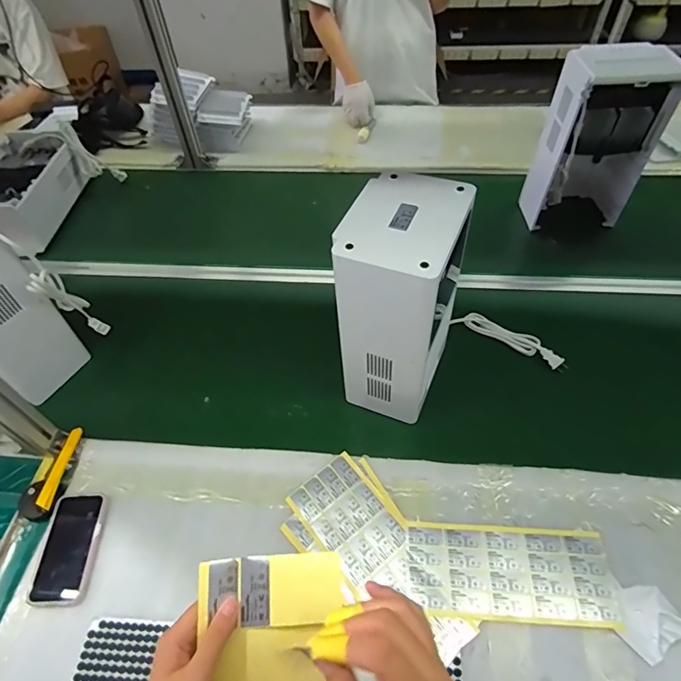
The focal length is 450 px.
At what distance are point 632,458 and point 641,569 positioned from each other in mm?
186

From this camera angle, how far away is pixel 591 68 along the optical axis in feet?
2.728

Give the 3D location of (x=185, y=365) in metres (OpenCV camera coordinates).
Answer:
(-0.323, 0.052, 0.942)

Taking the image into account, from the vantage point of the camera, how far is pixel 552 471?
2.289 ft

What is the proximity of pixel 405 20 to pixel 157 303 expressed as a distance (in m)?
1.074

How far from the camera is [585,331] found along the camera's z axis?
81.9 centimetres

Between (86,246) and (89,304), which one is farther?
(86,246)

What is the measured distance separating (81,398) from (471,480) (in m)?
0.729

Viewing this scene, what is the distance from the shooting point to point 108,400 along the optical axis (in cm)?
88.8

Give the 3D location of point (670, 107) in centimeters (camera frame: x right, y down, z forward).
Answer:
(63.9, -45.2, 87.5)

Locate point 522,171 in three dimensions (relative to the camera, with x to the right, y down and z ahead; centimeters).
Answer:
(46.9, -43.4, 116.3)

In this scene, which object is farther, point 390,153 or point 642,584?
point 390,153

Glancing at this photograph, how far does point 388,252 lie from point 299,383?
1.706ft

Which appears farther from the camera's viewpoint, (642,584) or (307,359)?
(307,359)

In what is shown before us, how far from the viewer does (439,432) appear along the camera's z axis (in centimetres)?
91.5

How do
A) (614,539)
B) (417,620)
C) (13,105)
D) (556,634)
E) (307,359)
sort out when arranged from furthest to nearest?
(13,105) > (307,359) > (614,539) > (556,634) > (417,620)

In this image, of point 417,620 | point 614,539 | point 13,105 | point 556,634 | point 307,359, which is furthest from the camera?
point 13,105

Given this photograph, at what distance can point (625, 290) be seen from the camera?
93.6 cm

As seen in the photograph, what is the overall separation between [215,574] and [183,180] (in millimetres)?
1191

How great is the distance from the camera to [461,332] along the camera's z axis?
2.938 feet

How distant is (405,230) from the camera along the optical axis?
1.853 ft

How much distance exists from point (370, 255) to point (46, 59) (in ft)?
5.597

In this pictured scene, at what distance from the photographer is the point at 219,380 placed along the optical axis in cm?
96.6
